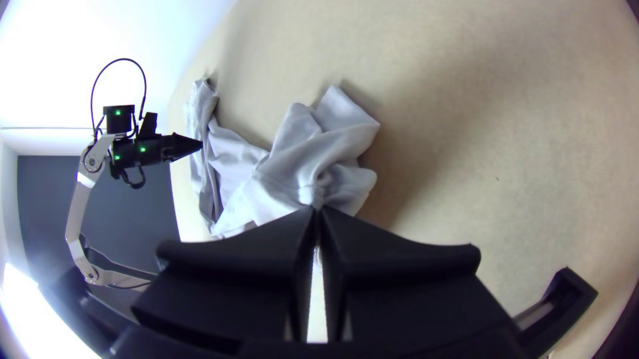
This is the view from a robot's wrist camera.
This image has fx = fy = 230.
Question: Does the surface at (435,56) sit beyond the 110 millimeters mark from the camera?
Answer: Yes.

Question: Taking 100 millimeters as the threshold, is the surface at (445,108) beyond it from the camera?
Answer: Yes.

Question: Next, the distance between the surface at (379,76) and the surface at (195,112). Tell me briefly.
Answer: Roughly 469 millimeters.

